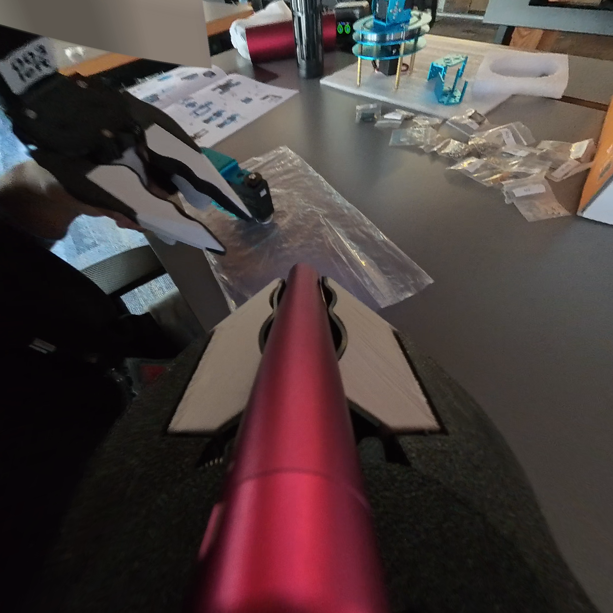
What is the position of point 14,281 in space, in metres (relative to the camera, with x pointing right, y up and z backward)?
(-0.238, 0.020, -0.209)

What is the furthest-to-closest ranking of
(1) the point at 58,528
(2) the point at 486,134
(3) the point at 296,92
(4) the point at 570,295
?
1. (3) the point at 296,92
2. (2) the point at 486,134
3. (4) the point at 570,295
4. (1) the point at 58,528

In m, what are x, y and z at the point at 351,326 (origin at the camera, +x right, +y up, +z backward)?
(0.017, -0.008, -0.097)

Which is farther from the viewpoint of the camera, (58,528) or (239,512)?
(58,528)

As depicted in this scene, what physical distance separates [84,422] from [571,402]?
371mm

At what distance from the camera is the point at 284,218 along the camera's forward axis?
0.301 m

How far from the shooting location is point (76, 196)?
178mm

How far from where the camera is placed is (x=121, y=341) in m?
0.291

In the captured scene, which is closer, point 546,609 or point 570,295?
point 546,609

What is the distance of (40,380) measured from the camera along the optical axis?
201mm

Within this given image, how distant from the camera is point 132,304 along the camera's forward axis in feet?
4.070

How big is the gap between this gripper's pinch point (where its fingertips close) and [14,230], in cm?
28.0

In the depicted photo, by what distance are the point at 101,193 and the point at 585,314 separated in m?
0.370

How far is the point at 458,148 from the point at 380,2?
285 mm

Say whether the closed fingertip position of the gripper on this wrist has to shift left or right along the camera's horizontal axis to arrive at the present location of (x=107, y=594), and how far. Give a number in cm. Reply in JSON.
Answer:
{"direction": "left", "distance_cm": 2.8}

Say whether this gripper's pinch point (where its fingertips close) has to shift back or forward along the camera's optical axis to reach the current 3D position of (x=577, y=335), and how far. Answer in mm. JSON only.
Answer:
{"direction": "forward", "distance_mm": 39}

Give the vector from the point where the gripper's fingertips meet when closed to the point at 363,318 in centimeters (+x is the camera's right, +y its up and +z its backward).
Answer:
(2.3, -2.0, 5.1)

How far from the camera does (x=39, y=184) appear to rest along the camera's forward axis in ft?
0.705

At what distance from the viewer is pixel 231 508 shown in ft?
0.151

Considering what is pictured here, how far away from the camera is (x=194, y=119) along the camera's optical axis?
475 mm

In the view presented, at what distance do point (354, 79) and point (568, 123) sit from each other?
35.0cm

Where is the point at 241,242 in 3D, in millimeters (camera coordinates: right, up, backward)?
(-73, 71, -288)

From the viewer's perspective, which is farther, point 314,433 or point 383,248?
point 383,248

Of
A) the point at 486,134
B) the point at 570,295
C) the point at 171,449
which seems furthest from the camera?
the point at 486,134

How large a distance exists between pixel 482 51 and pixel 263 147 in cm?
47.4

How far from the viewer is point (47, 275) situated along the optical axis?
0.781ft

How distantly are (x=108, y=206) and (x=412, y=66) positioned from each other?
1.864ft
